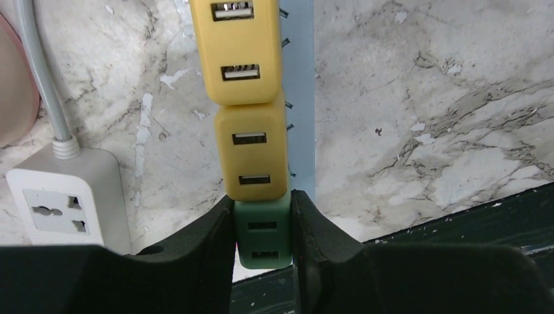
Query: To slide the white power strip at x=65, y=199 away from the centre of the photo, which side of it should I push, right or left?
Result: right
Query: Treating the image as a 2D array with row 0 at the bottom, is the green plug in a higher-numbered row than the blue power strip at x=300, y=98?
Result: no
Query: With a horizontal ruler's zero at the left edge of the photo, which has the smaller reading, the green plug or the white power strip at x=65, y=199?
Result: the white power strip
